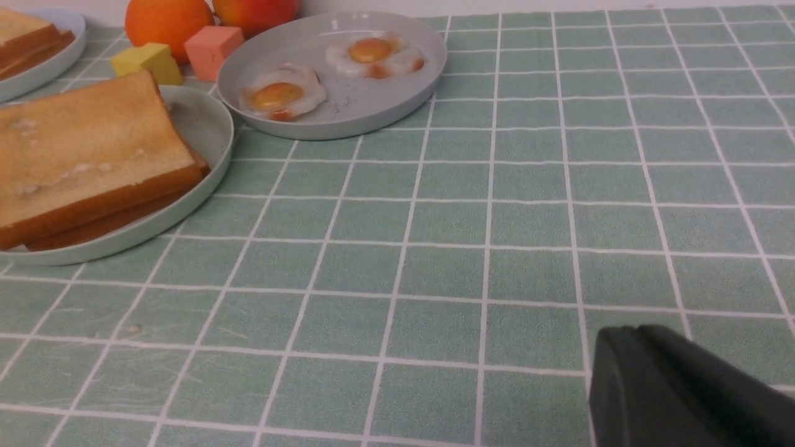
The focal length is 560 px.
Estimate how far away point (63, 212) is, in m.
0.33
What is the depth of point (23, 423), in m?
0.27
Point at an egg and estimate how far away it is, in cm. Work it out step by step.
Location: (376, 56)
Endpoints: (329, 65), (417, 48)
Span in pixels = sqrt((417 - 329)**2 + (65 - 48)**2) = 90 px
True span ~ 7.7 cm
Depth = focal length * true span / span in pixels = 560 * 7.7 / 90 = 47.9 cm
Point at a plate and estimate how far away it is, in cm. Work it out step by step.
Location: (368, 103)
Endpoints: (219, 92), (446, 59)
Span in pixels = sqrt((446 - 219)**2 + (92 - 59)**2) = 229 px
True span ~ 18.1 cm
Depth = focal length * true span / span in pixels = 560 * 18.1 / 229 = 44.3 cm
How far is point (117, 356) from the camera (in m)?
0.29
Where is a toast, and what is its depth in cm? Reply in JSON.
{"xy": [95, 154], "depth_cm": 35.2}
